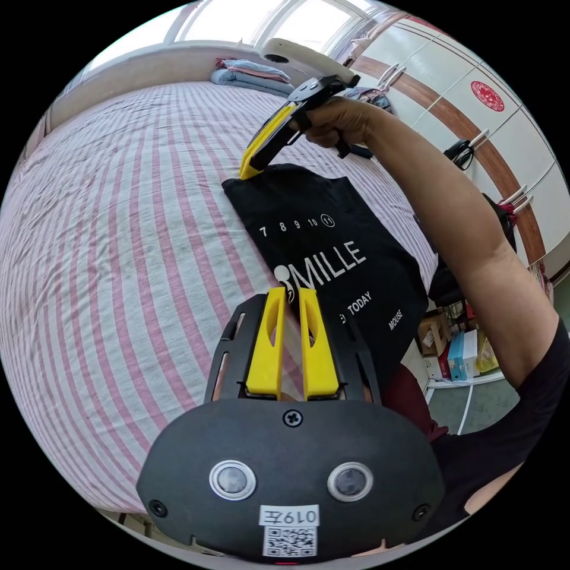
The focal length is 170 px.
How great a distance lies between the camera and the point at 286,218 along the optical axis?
0.23m

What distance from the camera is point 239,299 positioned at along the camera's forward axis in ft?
0.60

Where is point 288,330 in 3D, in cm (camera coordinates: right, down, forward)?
(0.1, 4.8, 18.6)

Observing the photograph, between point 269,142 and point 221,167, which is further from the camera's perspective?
point 221,167

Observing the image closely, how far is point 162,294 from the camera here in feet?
0.49

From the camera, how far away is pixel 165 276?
157 millimetres

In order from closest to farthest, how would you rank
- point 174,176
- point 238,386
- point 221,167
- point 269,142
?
point 238,386 → point 269,142 → point 174,176 → point 221,167

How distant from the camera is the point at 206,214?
0.20 meters

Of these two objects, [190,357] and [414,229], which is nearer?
[190,357]

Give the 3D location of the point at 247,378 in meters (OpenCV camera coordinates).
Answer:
(-0.017, 0.039, 0.065)

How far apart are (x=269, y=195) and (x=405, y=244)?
426 mm

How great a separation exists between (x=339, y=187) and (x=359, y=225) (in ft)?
0.33

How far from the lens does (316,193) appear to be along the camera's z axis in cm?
28.8

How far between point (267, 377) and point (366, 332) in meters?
0.19

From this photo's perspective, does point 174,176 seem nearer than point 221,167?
Yes

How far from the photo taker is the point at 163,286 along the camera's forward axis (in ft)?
0.50

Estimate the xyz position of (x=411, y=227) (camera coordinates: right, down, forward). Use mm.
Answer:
(466, -226, 501)

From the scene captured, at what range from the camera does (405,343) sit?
23.6 cm

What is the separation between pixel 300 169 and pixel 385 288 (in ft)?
0.89

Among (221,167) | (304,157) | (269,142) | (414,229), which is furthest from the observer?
(414,229)

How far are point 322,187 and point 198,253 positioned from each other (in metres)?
0.27

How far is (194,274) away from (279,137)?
0.21 metres

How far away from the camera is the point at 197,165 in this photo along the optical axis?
8.90 inches
